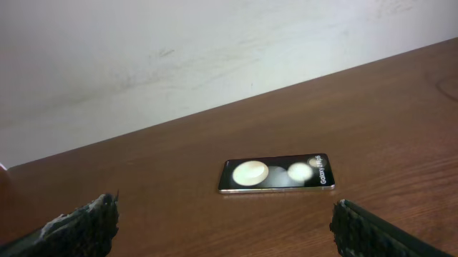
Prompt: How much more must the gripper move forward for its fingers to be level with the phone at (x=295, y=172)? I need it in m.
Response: 0.207 m

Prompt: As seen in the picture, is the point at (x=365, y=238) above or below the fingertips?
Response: below

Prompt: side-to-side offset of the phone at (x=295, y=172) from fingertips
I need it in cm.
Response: 9.7 cm right

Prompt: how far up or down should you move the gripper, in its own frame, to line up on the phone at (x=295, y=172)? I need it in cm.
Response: 13.5 cm down

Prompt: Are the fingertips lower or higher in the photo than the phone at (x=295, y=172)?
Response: lower

